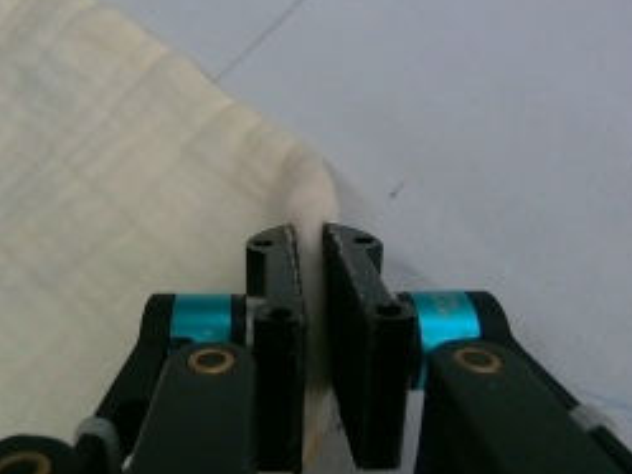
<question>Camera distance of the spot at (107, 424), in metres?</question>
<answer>0.064 m</answer>
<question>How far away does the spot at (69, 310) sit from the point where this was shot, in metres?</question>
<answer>0.118 m</answer>
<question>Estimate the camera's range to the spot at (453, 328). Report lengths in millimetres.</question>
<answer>82 mm</answer>
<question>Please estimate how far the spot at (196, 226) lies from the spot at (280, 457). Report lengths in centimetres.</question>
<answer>6.1 cm</answer>
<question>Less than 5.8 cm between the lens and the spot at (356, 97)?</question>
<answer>No</answer>
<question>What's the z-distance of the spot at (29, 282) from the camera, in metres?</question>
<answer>0.122 m</answer>
